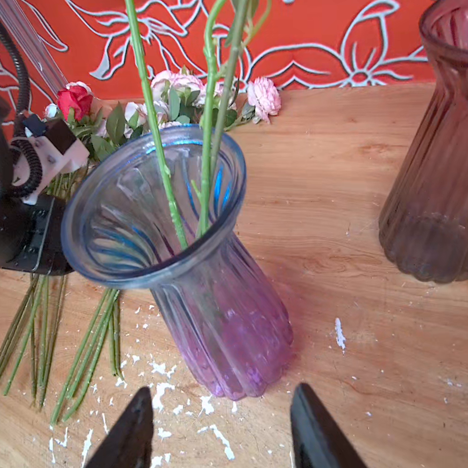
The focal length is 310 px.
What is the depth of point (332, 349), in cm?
29.8
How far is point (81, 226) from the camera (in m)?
0.16
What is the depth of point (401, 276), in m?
0.32
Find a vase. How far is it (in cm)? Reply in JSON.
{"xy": [218, 301], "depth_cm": 18.7}
